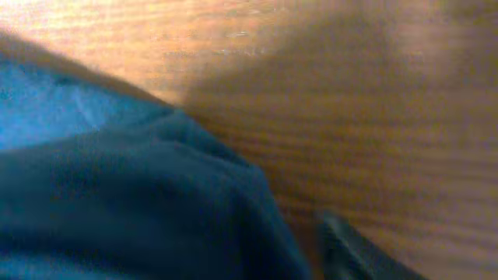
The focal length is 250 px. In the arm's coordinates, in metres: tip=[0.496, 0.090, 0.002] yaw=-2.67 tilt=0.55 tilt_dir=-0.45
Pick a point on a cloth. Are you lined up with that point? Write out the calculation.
Cloth: at (170, 218)
Where the gripper would land: (248, 229)
Offset right in the image ~ -0.022 m
Offset up in the image ~ 0.008 m
Image right, in the arm's axes = (cos(yaw), sin(yaw)) = (cos(-2.67), sin(-2.67)) = (-0.891, -0.454)
Image up, in the arm's axes = (-sin(yaw), cos(yaw)) = (0.454, -0.891)
Move = offset right * image right + offset up * image up = -0.022 * (-0.891, -0.454) + 0.008 * (0.454, -0.891) = (0.023, 0.003) m
Target = tip + move = (0.496, 0.090) + (0.023, 0.003) = (0.519, 0.093) m
Distance to move = sqrt(0.023**2 + 0.003**2) = 0.023 m
Lined up (within 0.02 m)? 0.023 >= 0.02, so no
